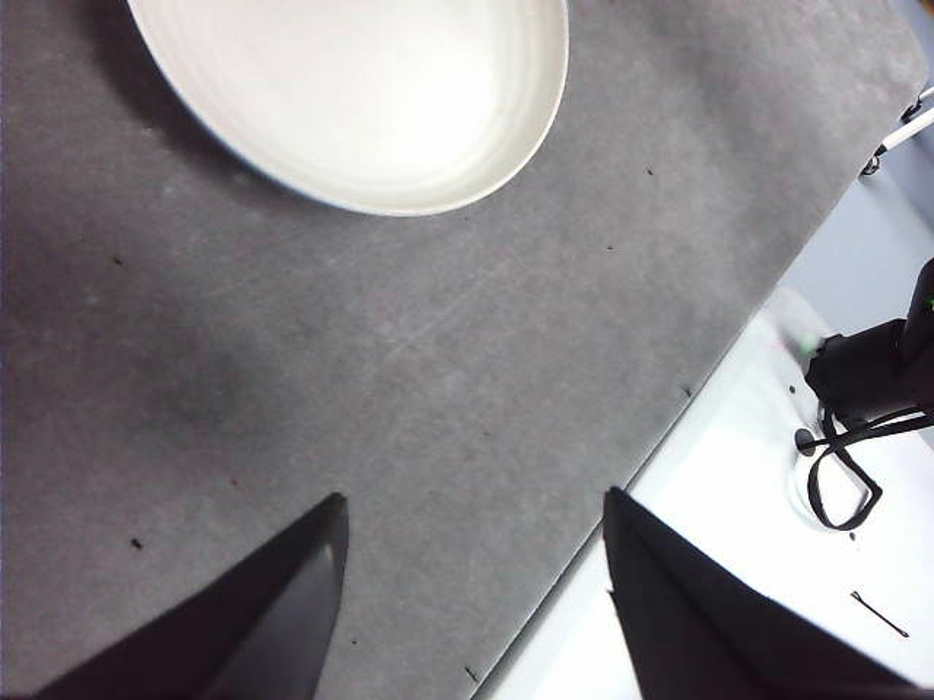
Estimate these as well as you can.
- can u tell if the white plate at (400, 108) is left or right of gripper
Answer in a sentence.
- For alignment with the white plate at (400, 108), the direction of travel is left.
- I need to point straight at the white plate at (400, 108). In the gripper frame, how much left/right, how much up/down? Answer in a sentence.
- Aligning the claw with the white plate at (400, 108) in the gripper frame takes 4.6 cm to the left and 6.8 cm up.
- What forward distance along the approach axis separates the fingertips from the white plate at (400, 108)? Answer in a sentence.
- Measured along the approach axis, the fingertips are short of the white plate at (400, 108) by 30.3 cm.
